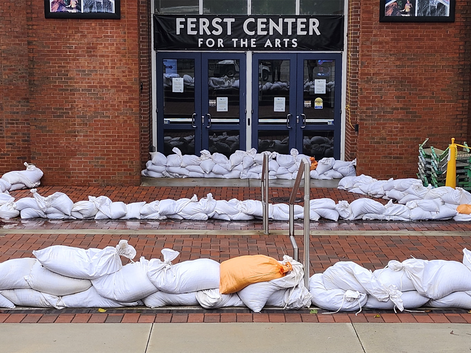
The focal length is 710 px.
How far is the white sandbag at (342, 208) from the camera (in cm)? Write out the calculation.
Edge pixels: (344, 200), (344, 219)
True size: about 27.3 cm
Size in the image = 219 - 200 = 19 px
Depth = focal length * true size / size in the image = 710 * 27.3 / 19 = 1020.2 cm
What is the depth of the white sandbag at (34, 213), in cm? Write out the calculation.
Edge pixels: (20, 216), (46, 215)
True size: about 36.0 cm
Size in the image = sqrt((46 - 20)^2 + (216 - 215)^2) = 26 px
Depth = focal length * true size / size in the image = 710 * 36.0 / 26 = 983.1 cm
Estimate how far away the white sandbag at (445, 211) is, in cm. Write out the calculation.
Edge pixels: (432, 215), (455, 215)
True size: about 33.5 cm
Size in the image = 455 - 432 = 23 px
Depth = focal length * true size / size in the image = 710 * 33.5 / 23 = 1034.1 cm
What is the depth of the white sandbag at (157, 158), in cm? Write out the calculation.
Edge pixels: (151, 159), (167, 159)
True size: about 29.1 cm
Size in the image = 167 - 151 = 16 px
Depth = focal length * true size / size in the image = 710 * 29.1 / 16 = 1291.3 cm
